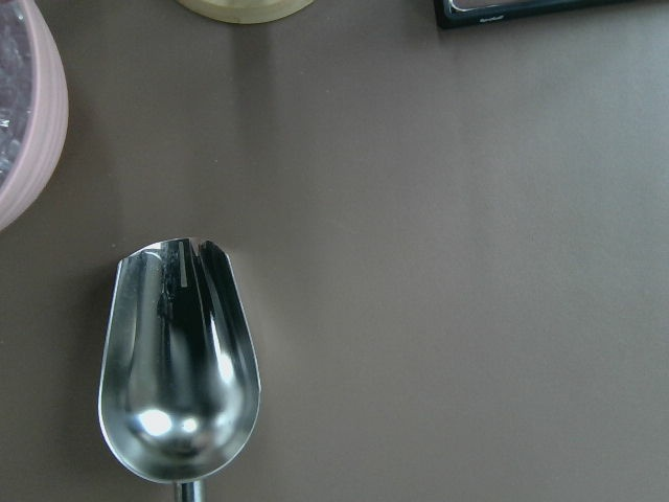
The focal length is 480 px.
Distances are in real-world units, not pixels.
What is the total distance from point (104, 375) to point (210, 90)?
0.646 feet

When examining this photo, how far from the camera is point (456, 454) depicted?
34.2cm

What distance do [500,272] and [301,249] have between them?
0.140 metres

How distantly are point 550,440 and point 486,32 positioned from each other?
291 mm

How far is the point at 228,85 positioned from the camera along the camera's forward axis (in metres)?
0.327

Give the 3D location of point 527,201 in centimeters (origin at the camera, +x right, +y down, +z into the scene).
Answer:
(13.4, -3.4, 33.9)

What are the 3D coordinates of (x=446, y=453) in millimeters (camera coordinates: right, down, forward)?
(78, 144, 341)

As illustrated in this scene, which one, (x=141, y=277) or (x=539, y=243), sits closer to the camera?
(x=141, y=277)

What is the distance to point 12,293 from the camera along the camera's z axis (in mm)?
324

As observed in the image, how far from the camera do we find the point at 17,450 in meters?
0.326

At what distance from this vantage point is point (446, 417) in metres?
0.341

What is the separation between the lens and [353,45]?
0.330 metres

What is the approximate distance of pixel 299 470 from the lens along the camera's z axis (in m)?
0.337

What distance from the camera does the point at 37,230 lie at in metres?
0.323

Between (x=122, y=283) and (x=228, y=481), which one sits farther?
(x=228, y=481)

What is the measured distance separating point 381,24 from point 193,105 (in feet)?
0.455

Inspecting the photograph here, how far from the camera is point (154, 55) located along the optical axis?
324 millimetres

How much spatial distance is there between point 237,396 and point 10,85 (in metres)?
0.227

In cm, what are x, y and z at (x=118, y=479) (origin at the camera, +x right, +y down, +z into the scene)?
(-14.9, 15.8, 33.0)

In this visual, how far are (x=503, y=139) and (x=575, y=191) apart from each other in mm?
63
